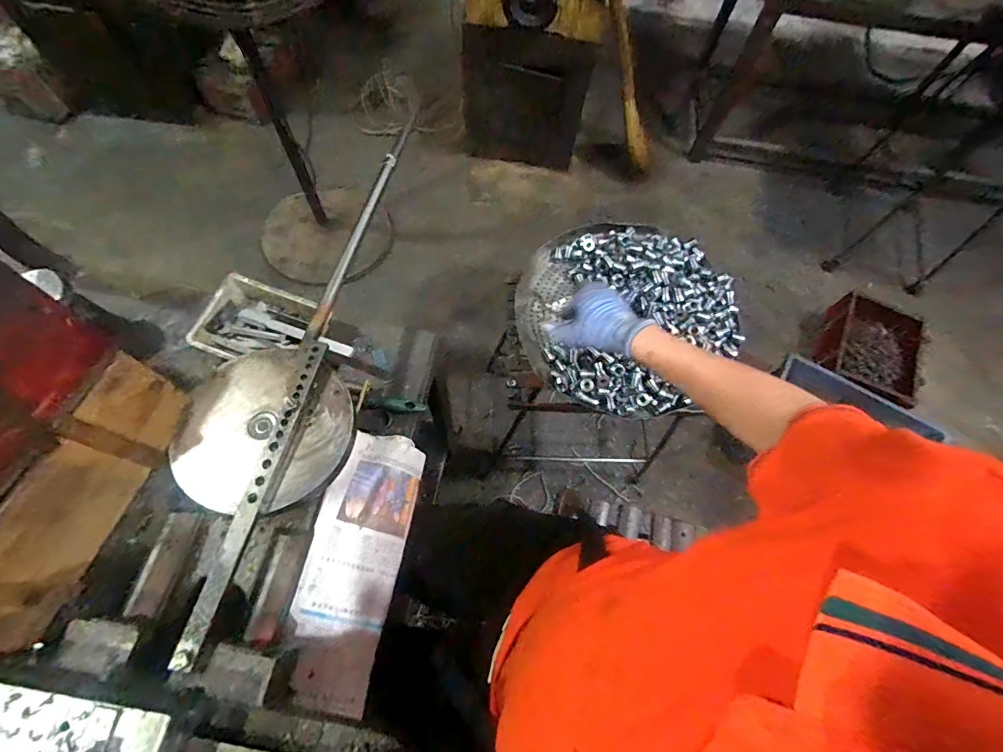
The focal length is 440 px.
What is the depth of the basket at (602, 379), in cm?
77.4
